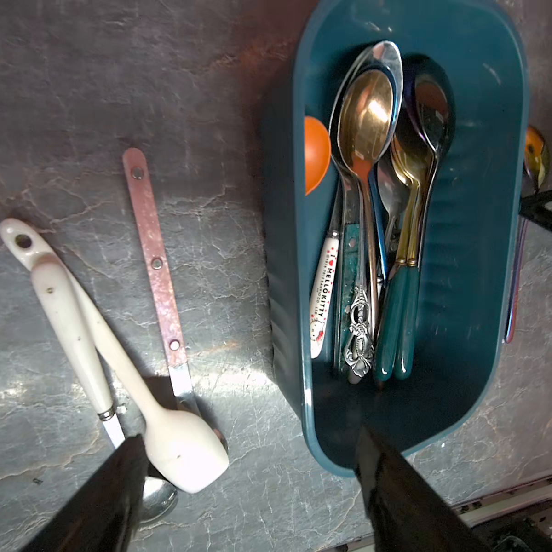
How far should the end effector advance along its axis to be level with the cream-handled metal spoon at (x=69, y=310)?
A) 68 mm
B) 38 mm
A
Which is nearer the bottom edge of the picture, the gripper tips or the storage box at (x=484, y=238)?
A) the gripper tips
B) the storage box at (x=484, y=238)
A
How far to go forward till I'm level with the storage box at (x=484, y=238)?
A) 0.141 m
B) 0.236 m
A
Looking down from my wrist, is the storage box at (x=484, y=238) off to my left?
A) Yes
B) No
B
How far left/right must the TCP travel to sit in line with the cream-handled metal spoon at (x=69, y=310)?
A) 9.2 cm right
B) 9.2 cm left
B
